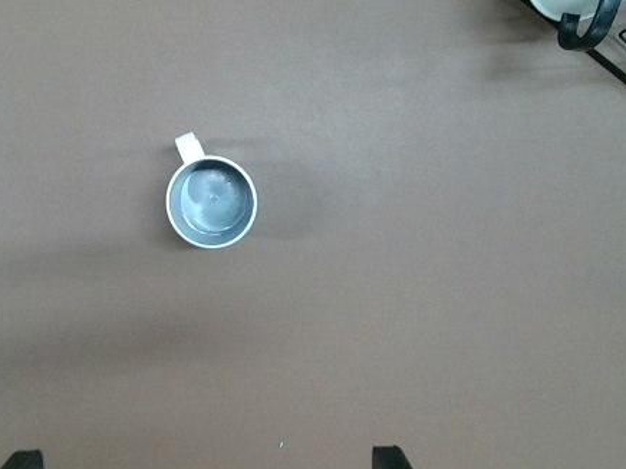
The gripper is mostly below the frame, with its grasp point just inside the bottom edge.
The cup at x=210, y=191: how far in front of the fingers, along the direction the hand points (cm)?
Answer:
42.5 cm.
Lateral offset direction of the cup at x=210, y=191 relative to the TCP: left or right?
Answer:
Left.
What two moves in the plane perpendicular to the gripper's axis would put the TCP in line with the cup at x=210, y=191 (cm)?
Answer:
Left by 2.4 cm, then up by 7.7 cm.
